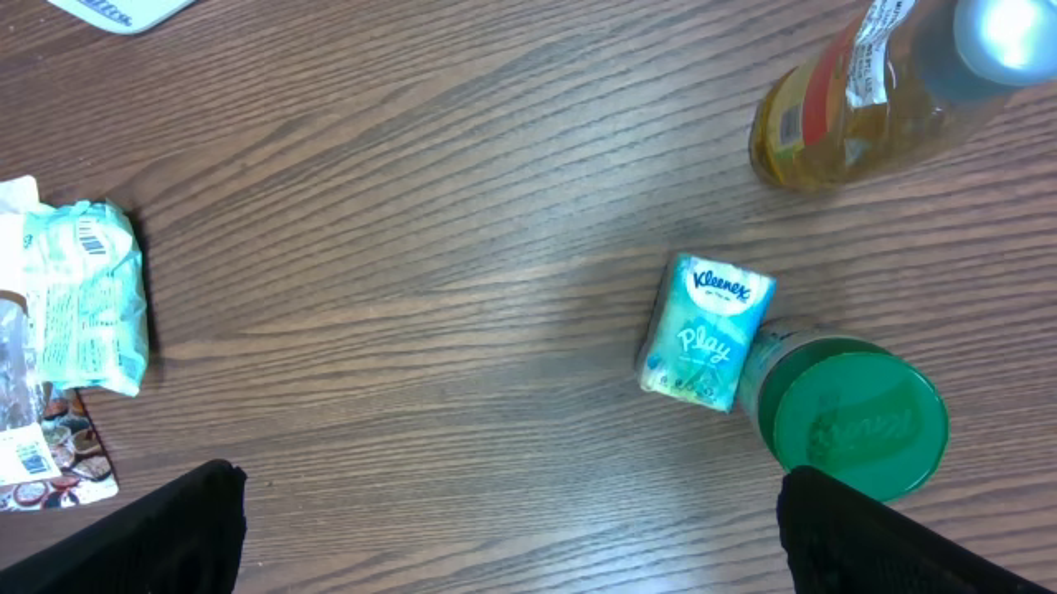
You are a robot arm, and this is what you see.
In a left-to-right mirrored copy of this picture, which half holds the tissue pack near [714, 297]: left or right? left
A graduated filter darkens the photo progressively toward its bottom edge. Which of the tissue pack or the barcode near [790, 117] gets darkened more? the tissue pack
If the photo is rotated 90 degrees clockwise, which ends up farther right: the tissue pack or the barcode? the barcode
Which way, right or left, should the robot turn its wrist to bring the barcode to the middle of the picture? right
